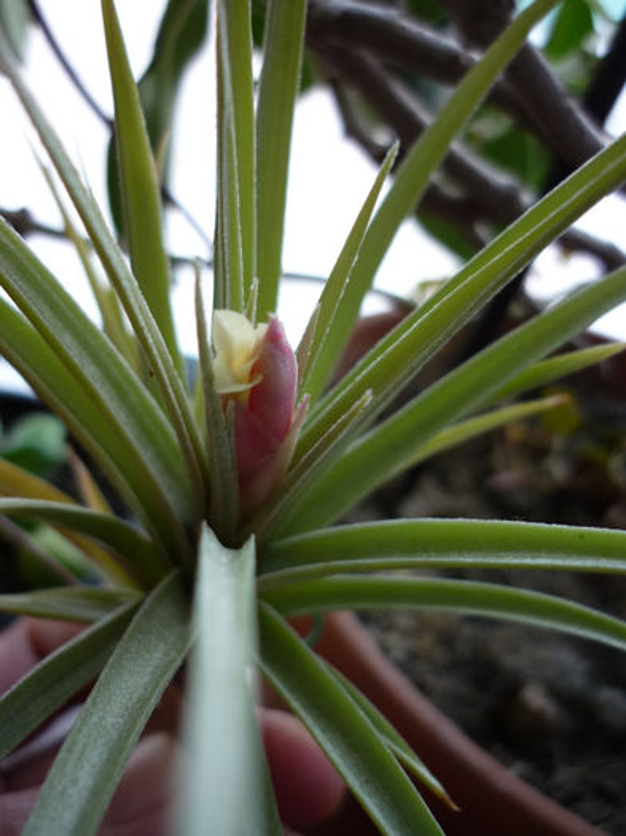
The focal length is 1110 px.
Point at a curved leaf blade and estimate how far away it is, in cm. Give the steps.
Pixel: (341, 730)
Opposite edges: (260, 609), (424, 835)
Size in pixels = √((424 - 260)² + (835 - 609)²) = 279 px
Real size ≈ 4.7 cm
Depth = focal length × real size / size in pixels = 1110 × 4.7 / 279 = 18.7 cm
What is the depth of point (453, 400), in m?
0.22
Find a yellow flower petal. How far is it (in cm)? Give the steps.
Pixel: (234, 351)
Opposite edges: (233, 392), (236, 312)
Size in pixels = √((236 - 233)² + (392 - 312)²) = 80 px
Real size ≈ 1.3 cm
Depth = focal length × real size / size in pixels = 1110 × 1.3 / 80 = 18.0 cm
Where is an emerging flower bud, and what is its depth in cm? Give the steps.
Pixel: (258, 400)
Opposite edges: (241, 314), (268, 496)
Size in pixels = √((268 - 241)² + (496 - 314)²) = 184 px
Real size ≈ 3.1 cm
Depth = focal length × real size / size in pixels = 1110 × 3.1 / 184 = 18.7 cm
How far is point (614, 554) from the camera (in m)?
0.18
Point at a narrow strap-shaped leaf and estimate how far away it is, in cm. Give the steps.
Pixel: (226, 188)
Opposite edges: (220, 7), (230, 309)
Size in pixels = √((230 - 220)² + (309 - 7)²) = 302 px
Real size ≈ 5.4 cm
Depth = focal length × real size / size in pixels = 1110 × 5.4 / 302 = 19.8 cm
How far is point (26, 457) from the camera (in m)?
0.33
